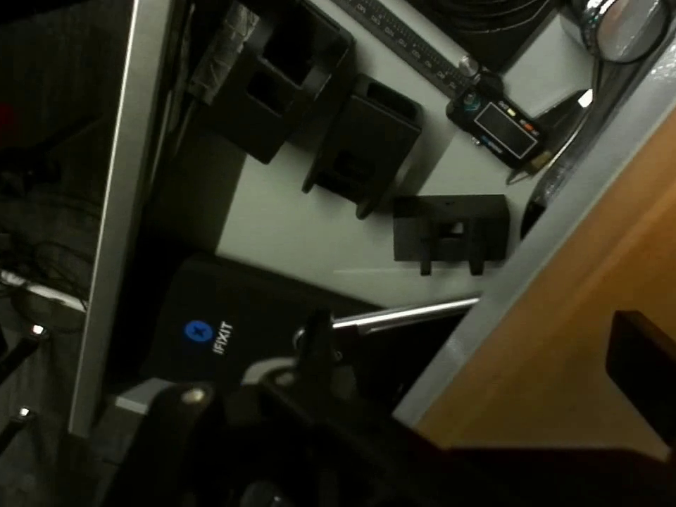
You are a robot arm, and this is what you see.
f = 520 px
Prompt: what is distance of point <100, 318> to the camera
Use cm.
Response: About 36.7 centimetres

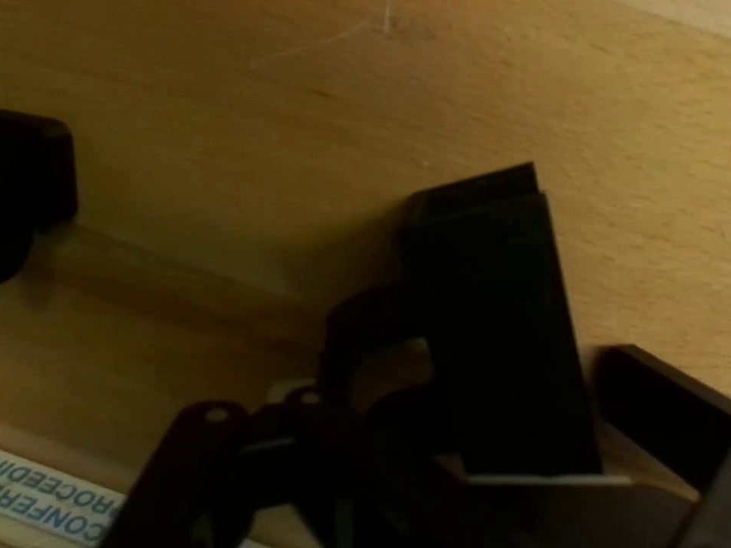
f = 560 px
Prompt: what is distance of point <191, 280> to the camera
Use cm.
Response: About 16.8 centimetres

